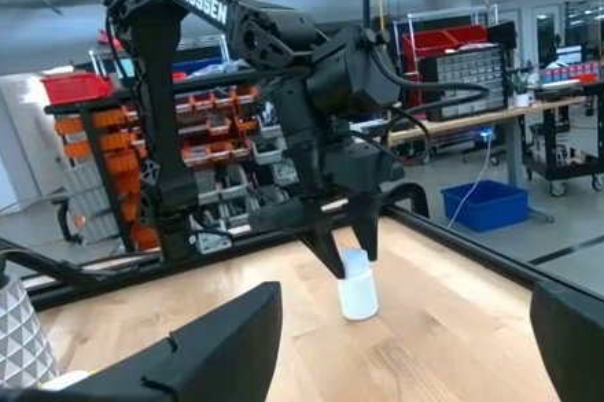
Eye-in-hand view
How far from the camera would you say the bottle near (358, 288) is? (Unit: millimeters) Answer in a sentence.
In this image, the depth of the bottle near (358, 288) is roughly 478 mm.
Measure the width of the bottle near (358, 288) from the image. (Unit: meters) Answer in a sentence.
The bottle near (358, 288) measures 0.039 m across.
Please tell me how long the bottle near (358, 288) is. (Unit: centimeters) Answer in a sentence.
The overall length of the bottle near (358, 288) works out to 7.9 cm.
